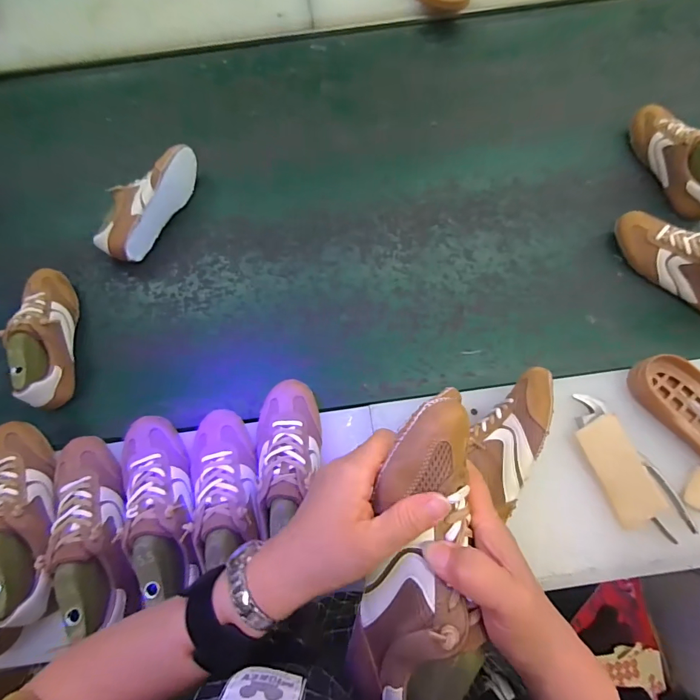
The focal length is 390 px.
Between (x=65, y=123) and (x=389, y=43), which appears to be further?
(x=389, y=43)

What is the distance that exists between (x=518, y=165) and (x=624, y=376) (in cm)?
44.9

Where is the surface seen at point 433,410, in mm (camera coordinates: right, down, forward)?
(57, 41, 263)

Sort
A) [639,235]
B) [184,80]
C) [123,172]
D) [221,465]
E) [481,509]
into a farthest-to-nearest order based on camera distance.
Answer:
[184,80]
[123,172]
[639,235]
[221,465]
[481,509]

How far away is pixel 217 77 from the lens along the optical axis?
85.6 cm

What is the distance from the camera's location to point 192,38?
87.8cm

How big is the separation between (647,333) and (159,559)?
2.462 feet

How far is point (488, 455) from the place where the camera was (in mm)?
443

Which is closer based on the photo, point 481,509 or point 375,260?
point 481,509

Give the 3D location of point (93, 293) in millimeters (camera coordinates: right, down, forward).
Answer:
(-428, -94, 648)

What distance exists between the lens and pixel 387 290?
0.653 m

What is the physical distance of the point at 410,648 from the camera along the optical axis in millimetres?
247

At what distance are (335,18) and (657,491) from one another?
107.6 centimetres

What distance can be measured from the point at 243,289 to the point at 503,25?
0.853 meters

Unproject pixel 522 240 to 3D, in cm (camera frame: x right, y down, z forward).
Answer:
(30.4, -19.3, 68.2)

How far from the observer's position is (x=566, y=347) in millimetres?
604

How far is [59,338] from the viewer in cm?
59.7

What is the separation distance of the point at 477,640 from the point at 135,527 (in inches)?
14.28

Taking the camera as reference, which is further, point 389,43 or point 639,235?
point 389,43

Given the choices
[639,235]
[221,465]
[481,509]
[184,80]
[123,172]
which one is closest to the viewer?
[481,509]

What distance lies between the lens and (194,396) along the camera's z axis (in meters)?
0.591

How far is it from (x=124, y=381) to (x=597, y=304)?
0.765 meters

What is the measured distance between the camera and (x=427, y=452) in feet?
0.837
